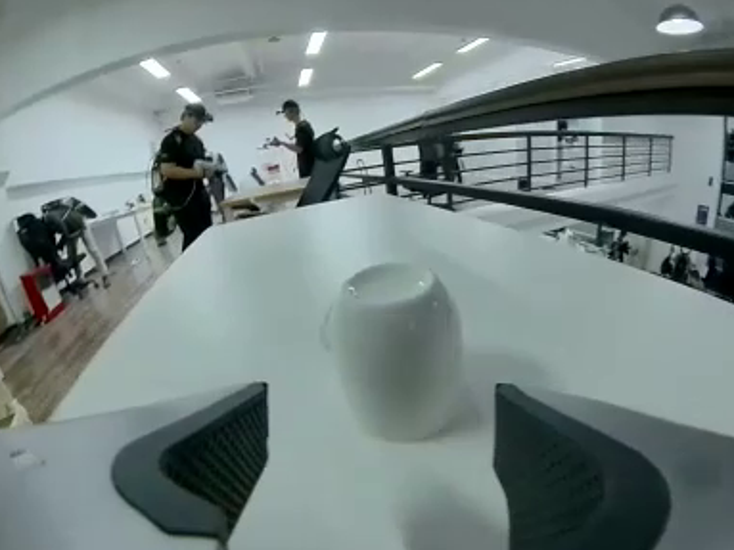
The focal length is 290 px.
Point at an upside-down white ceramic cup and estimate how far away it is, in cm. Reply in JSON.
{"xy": [395, 345], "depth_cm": 12.6}
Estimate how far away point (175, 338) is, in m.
0.267
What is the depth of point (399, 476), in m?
0.124
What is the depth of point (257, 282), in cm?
39.3
